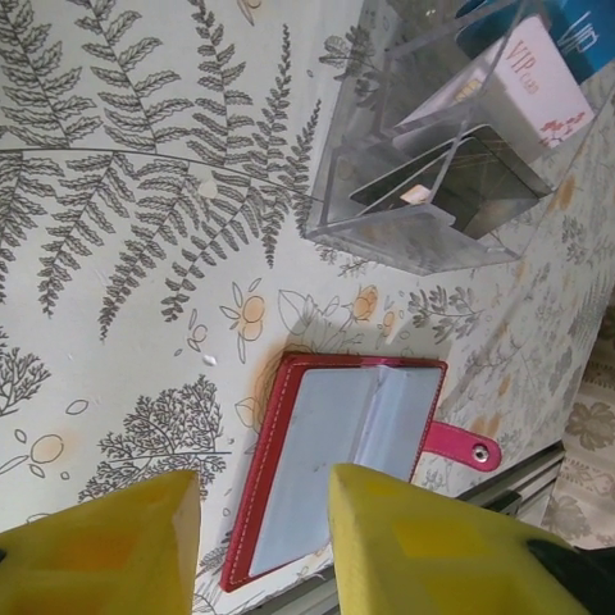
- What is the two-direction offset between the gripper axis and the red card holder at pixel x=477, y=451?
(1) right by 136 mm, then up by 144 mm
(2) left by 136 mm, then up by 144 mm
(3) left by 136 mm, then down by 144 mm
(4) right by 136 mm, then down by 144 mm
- 4
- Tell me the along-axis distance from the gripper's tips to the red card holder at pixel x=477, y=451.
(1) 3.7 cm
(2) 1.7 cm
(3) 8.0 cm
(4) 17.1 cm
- 4
